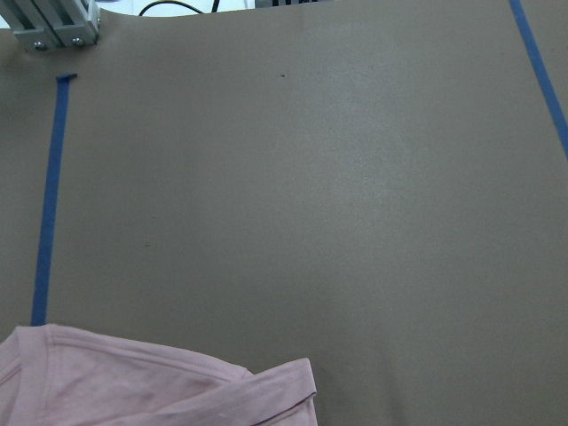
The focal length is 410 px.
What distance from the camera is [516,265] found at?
0.286m

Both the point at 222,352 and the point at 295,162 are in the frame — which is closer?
the point at 222,352

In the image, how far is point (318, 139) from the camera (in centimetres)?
32.5

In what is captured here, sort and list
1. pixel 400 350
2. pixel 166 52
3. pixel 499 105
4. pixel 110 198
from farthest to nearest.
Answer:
pixel 166 52 → pixel 499 105 → pixel 110 198 → pixel 400 350

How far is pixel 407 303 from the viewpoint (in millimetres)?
278

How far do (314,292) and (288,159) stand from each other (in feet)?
0.344

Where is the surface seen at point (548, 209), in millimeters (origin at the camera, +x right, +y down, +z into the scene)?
(193, -1, 300)

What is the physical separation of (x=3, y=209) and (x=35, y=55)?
147 millimetres

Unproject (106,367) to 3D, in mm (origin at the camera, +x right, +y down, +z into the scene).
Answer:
(-117, 102, 268)

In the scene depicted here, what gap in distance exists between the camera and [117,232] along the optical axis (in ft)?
0.990

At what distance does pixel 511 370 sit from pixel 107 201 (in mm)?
303

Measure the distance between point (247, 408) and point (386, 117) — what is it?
0.779 feet

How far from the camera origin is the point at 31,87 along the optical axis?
1.149ft

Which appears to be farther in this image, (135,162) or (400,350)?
(135,162)

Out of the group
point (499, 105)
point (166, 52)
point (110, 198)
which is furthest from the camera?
point (166, 52)

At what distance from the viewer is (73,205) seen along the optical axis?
310mm

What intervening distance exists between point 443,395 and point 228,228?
0.590 ft

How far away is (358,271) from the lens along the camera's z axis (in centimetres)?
28.7

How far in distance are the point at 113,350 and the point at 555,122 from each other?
0.372m

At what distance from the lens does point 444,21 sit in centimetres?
36.5

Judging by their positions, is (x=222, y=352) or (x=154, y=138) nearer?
(x=222, y=352)

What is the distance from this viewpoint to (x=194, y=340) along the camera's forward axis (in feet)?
0.896

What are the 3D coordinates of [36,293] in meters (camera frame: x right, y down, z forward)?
(-0.174, 0.057, 0.287)
